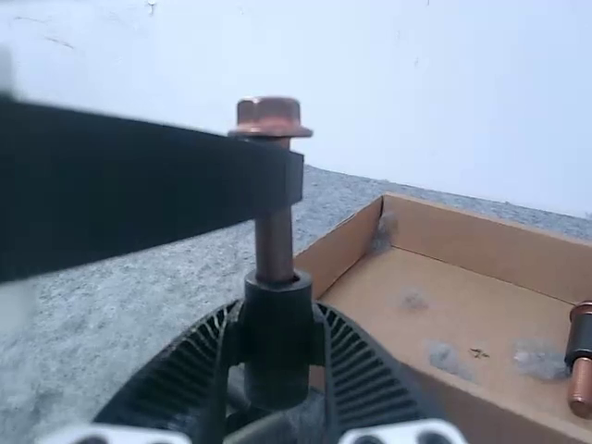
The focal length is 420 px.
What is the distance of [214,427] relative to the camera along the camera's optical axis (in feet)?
0.280

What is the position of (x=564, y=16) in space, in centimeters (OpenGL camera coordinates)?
(20.3, 16.1, -32.4)

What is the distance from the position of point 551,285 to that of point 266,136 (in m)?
0.235

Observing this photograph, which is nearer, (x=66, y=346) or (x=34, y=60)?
(x=66, y=346)

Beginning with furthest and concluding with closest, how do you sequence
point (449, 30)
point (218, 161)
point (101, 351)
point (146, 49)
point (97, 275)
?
point (146, 49)
point (449, 30)
point (97, 275)
point (101, 351)
point (218, 161)

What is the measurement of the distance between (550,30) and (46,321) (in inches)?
16.26

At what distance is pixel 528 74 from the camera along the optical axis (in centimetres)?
35.1

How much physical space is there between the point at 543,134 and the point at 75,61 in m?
0.640

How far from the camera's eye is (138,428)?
75mm

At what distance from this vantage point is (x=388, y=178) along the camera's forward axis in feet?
1.474

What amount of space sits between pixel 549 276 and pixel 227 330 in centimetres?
22.6

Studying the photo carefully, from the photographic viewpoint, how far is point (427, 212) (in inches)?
11.27

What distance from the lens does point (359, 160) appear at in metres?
0.459

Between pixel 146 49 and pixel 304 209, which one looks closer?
pixel 304 209

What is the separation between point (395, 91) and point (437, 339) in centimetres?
26.7

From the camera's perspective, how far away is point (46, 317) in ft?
0.791

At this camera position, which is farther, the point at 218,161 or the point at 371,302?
the point at 371,302

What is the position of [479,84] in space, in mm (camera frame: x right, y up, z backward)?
(155, 123, -372)

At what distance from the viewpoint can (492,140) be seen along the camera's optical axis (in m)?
0.384

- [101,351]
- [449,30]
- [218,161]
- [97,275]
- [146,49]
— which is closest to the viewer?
[218,161]

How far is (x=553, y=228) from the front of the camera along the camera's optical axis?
0.353 metres

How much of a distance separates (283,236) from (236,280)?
0.173 m

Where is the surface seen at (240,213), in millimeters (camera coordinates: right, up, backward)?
(-13, 2, -85)
